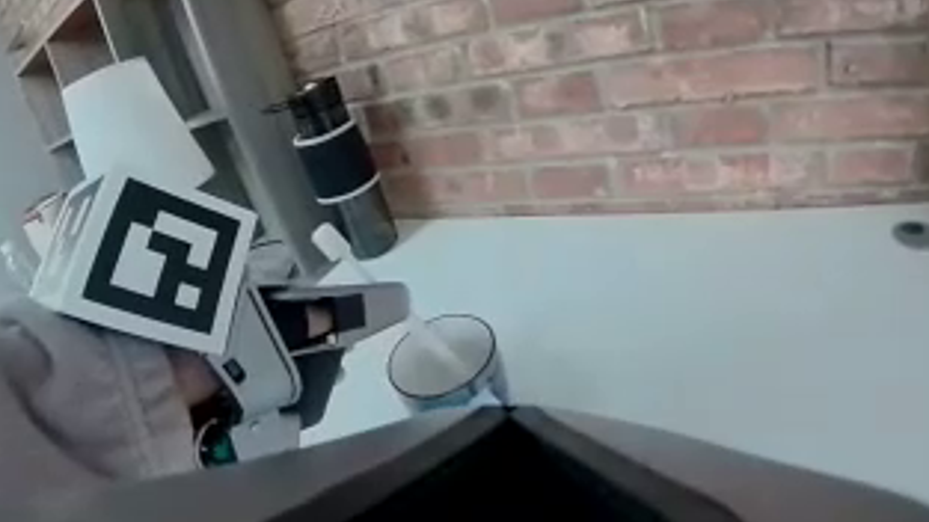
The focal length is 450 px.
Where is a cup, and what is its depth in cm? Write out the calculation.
Location: (446, 363)
Opposite edges: (386, 365), (496, 359)
Apparent size = √((496 - 386)² + (365 - 359)²) = 110 px
Real size ≈ 7.5 cm
Distance = focal length × real size / apparent size = 450 × 7.5 / 110 = 30.7 cm
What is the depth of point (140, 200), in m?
0.148
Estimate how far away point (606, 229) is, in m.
0.556
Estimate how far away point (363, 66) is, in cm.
60.7
